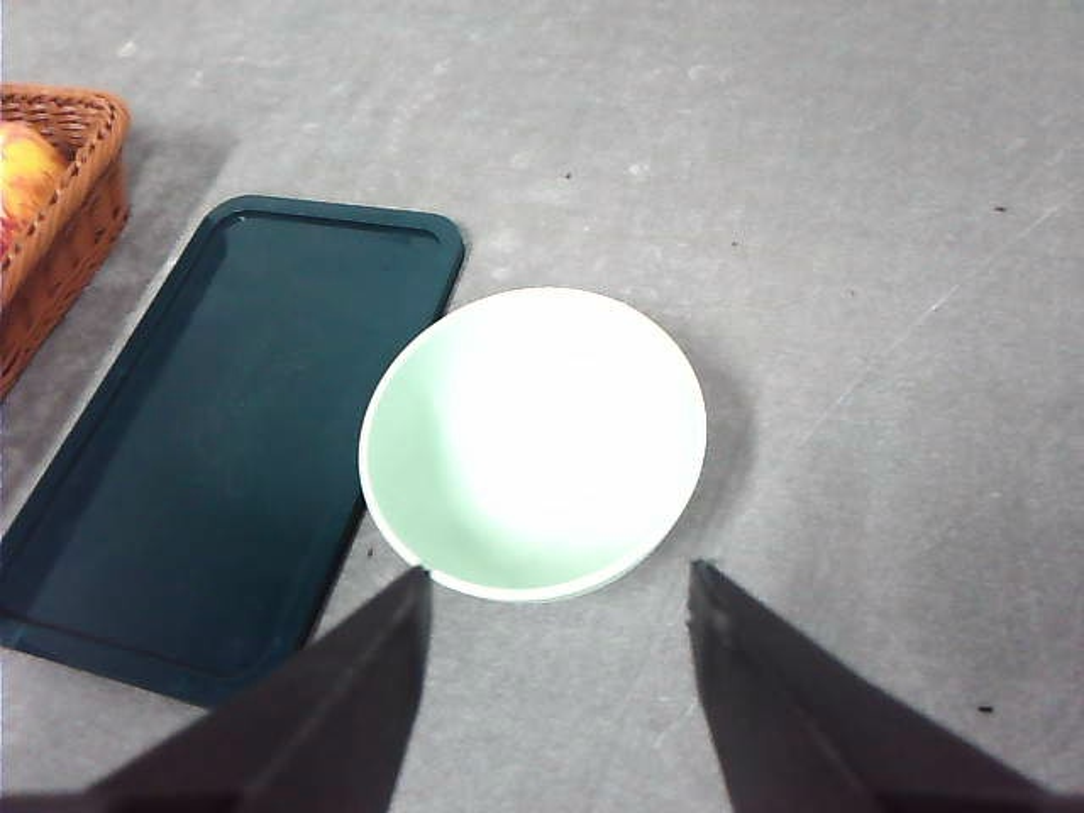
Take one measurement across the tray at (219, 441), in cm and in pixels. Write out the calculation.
Physical size ≈ 26.5 cm
Edges: (120, 680), (313, 203)
Apparent size = √((313 - 120)² + (680 - 203)²) = 515 px
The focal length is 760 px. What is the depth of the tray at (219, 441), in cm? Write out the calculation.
Distance = focal length × physical size / apparent size = 760 × 26.5 / 515 = 39.1 cm
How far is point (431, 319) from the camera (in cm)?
39.3
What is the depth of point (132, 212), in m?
0.472
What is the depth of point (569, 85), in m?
0.479
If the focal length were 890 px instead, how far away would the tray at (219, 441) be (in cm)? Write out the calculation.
Distance = focal length × physical size / apparent size = 890 × 26.5 / 515 = 45.8 cm
